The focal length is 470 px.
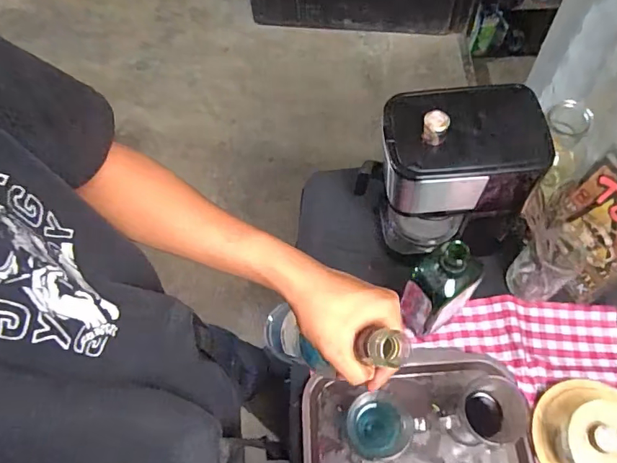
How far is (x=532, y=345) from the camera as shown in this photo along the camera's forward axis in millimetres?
701

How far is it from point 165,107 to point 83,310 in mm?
1859

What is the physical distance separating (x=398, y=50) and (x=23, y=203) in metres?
1.995

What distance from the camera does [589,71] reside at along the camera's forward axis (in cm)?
81.5

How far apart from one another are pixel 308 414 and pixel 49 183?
19.71 inches

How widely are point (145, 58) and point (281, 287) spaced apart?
6.357 ft

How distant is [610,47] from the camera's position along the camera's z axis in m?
0.743

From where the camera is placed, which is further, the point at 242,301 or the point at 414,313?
the point at 242,301

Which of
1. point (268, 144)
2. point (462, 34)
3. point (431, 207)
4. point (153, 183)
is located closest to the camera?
point (153, 183)

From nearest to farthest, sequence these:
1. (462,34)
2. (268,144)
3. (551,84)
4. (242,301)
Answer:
(551,84) → (242,301) → (268,144) → (462,34)

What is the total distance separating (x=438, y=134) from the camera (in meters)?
0.554

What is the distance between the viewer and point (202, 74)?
198.1cm

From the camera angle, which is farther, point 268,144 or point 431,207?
point 268,144

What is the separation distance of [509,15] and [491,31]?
10.9 centimetres

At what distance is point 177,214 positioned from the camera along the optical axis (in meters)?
0.411

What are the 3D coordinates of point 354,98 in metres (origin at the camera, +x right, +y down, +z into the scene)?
(0.193, -0.556, 1.965)

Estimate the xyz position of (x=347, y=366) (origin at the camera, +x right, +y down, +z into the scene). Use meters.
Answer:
(0.031, 0.106, 0.372)

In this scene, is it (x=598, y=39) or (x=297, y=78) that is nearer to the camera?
(x=598, y=39)

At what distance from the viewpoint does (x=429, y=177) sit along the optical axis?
0.556 meters

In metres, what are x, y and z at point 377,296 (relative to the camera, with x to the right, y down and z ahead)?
(0.057, 0.054, 0.385)

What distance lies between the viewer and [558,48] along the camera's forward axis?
895 millimetres

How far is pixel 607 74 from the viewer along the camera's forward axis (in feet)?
2.487

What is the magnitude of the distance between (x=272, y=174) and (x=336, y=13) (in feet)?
2.998
